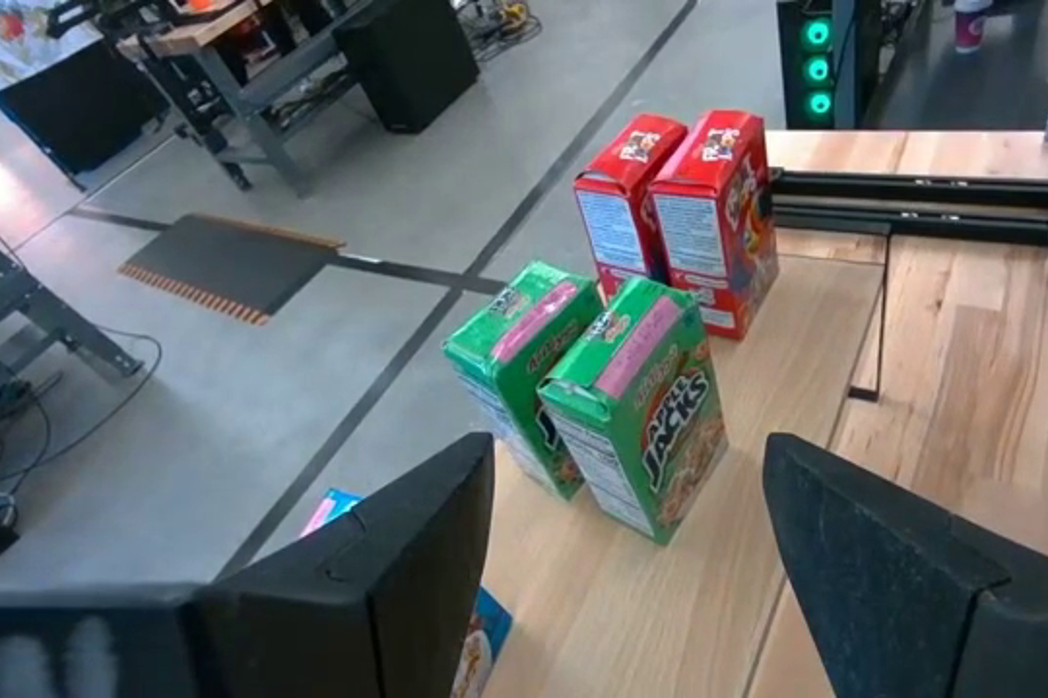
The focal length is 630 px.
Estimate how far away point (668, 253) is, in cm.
37.8
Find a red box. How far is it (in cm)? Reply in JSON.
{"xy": [713, 185], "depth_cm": 32.9}
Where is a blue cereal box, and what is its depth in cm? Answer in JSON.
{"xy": [491, 619], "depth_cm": 31.1}
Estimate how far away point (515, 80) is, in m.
3.46
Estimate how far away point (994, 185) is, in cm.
61.9
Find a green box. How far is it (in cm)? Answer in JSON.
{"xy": [629, 388], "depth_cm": 25.7}
